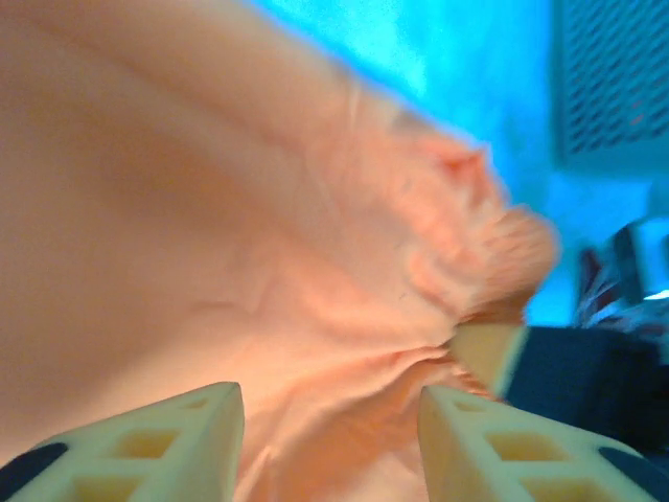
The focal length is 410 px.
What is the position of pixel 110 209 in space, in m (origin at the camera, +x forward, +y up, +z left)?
(0.131, 0.014, 0.070)

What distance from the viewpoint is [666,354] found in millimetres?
174

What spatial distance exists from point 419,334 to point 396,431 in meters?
0.05

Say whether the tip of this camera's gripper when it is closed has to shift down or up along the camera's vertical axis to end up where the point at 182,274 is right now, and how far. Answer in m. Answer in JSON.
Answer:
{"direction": "up", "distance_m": 0.027}

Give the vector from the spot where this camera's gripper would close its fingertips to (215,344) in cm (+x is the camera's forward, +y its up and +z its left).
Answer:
(5.9, 0.1, 4.2)

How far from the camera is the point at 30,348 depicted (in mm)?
119

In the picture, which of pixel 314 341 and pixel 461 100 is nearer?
pixel 314 341

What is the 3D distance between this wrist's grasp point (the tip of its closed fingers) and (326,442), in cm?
10.4

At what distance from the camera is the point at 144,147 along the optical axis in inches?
5.40

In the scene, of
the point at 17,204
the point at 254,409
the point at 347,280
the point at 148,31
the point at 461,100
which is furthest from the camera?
the point at 461,100

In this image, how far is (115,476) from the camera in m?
0.06

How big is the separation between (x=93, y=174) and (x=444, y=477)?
0.419 ft

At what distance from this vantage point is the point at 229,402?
0.09 metres

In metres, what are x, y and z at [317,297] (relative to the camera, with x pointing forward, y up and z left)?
(0.180, -0.019, 0.005)

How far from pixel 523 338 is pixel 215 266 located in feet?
0.46

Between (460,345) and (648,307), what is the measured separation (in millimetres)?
92

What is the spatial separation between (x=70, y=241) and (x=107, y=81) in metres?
0.05

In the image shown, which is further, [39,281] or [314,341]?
[314,341]

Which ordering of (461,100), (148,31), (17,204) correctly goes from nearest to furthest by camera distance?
(17,204)
(148,31)
(461,100)

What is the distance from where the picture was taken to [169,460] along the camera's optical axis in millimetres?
60

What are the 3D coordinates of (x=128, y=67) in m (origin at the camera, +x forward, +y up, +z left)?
(0.134, 0.062, 0.066)

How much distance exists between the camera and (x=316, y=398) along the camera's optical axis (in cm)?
18.1

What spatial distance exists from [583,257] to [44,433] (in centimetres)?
40.9

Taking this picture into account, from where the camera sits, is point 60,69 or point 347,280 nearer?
point 60,69

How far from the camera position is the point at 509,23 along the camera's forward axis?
0.947 ft

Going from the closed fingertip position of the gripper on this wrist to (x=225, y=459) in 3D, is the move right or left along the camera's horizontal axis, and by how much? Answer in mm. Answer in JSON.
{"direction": "left", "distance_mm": 22}

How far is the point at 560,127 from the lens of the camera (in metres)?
0.33
